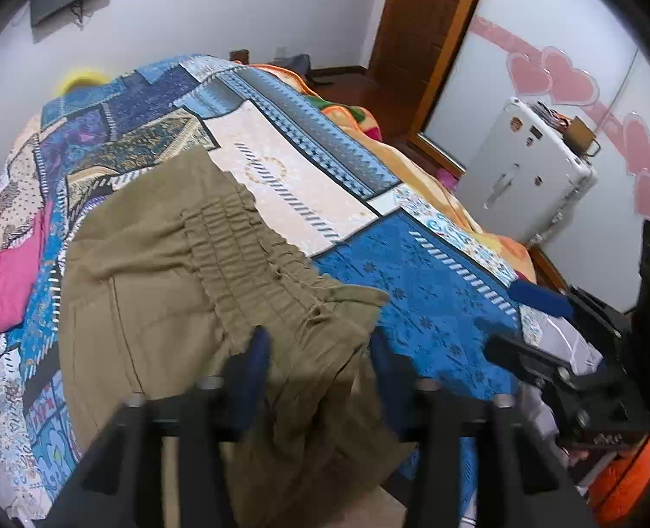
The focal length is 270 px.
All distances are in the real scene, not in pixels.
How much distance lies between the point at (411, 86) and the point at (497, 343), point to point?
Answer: 216.0 cm.
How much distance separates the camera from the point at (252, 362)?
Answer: 8.5 cm.
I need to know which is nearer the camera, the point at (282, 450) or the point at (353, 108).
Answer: The point at (282, 450).
